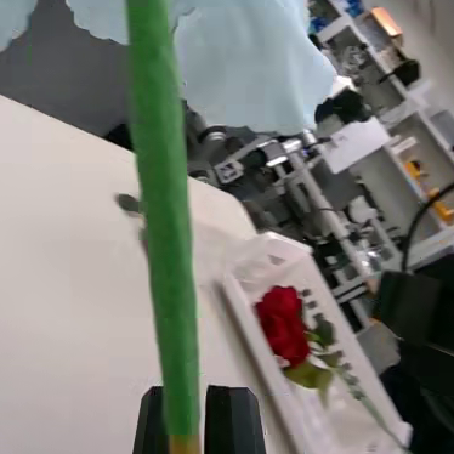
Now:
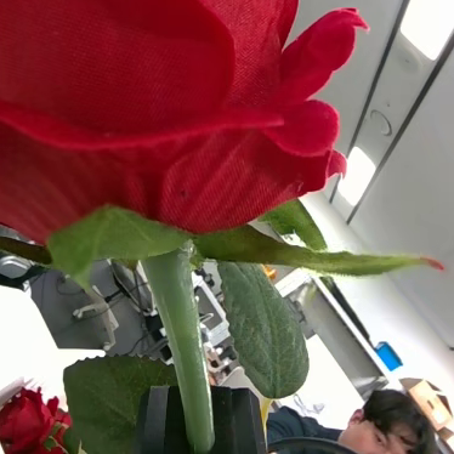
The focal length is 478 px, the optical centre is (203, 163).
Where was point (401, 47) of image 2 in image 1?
out of view
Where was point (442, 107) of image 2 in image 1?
out of view
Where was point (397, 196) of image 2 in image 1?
out of view
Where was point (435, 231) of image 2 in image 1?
out of view
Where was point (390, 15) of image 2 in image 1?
out of view
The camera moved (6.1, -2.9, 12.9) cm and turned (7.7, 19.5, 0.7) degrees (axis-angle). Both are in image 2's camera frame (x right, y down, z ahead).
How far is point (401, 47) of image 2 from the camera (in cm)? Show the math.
Same point in image 1: out of view, so can't triangulate
Estimated depth ≈ 297.7 cm
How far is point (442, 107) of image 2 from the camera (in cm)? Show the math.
Same point in image 1: out of view, so can't triangulate
Estimated depth ≈ 297.3 cm
